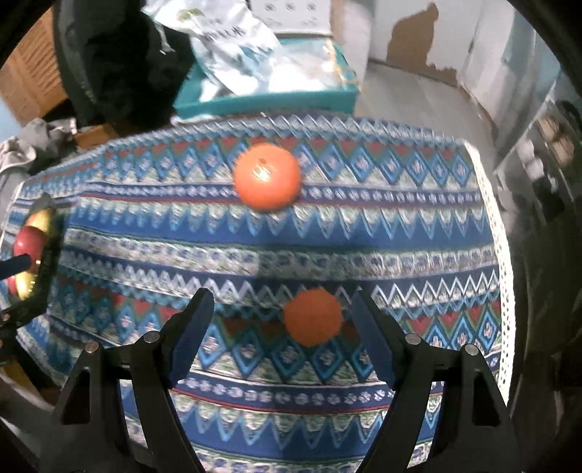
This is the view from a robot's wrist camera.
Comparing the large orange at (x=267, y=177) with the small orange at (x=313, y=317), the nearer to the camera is the small orange.
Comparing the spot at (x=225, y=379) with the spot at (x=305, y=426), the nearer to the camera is the spot at (x=305, y=426).
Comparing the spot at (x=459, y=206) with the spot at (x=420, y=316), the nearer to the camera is the spot at (x=420, y=316).
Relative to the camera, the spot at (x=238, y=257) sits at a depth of 22 centimeters.
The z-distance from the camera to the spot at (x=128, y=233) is 23 centimeters.
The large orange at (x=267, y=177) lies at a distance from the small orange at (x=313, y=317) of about 12 centimeters.
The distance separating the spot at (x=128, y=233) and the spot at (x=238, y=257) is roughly 15 centimeters.
